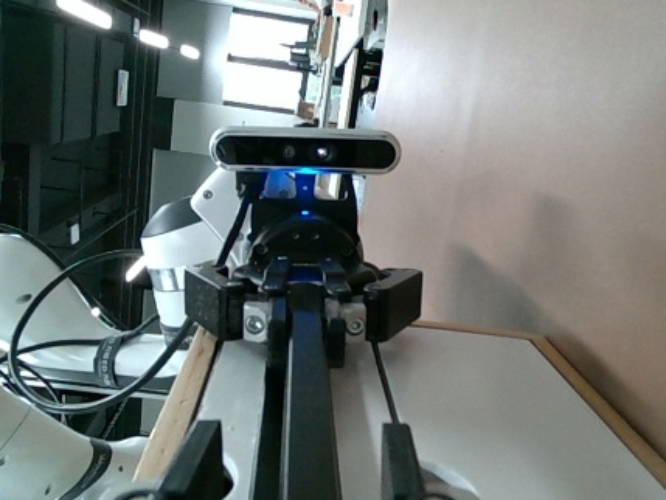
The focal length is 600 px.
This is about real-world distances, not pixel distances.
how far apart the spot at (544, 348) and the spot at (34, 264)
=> 48.4 centimeters
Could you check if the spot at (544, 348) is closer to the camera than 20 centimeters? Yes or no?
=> no
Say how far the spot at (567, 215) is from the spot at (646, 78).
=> 9.5 centimeters
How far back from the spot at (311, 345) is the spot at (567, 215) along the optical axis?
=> 14.1 centimeters
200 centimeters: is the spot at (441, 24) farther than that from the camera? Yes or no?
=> no
